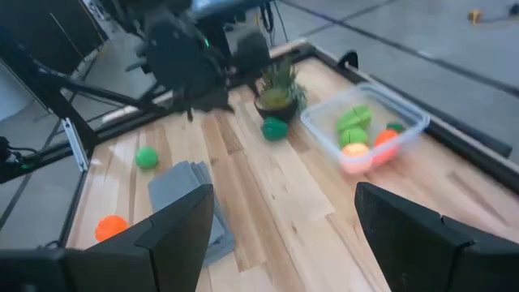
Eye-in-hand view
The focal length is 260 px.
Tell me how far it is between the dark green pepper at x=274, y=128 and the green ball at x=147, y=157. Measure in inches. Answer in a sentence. Measured point to point, the dark green pepper at x=274, y=128 and the green ball at x=147, y=157 are 12.0 inches apart.
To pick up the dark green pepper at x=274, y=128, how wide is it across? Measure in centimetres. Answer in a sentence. The estimated width of the dark green pepper at x=274, y=128 is 5.6 centimetres.
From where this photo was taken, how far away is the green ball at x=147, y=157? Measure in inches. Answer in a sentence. Measured from the camera, the green ball at x=147, y=157 is 24.1 inches away.
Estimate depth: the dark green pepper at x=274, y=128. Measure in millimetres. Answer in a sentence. The camera is separated from the dark green pepper at x=274, y=128 by 565 millimetres.
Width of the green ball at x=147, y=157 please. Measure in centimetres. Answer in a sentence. Measured across, the green ball at x=147, y=157 comes to 4.8 centimetres.
